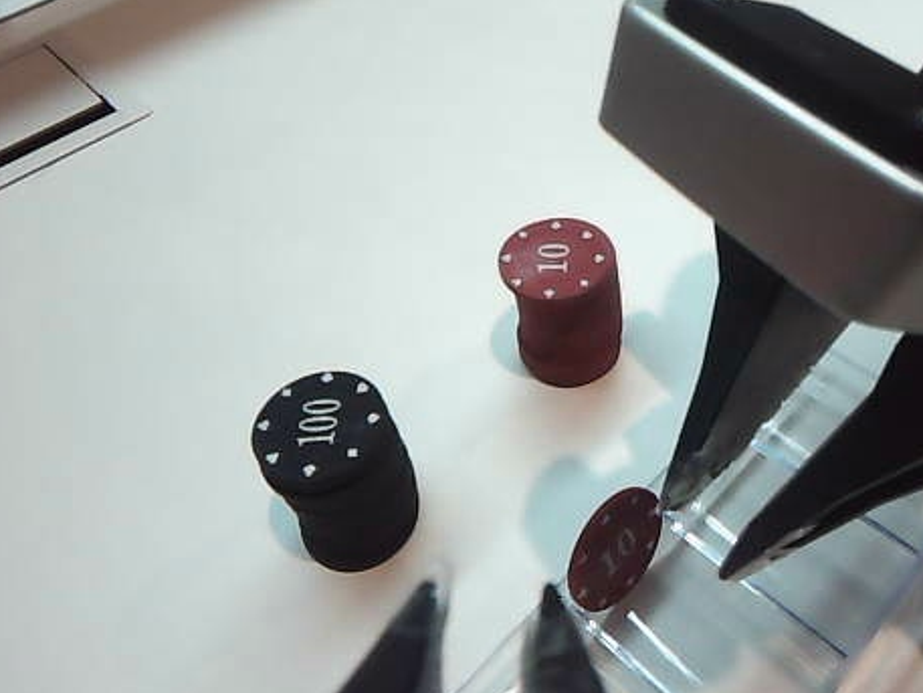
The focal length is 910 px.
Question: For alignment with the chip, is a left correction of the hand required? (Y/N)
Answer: N

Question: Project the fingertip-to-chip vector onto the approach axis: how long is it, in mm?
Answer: In the gripper's forward direction, the gap from the tips to the chip measures 129 millimetres.

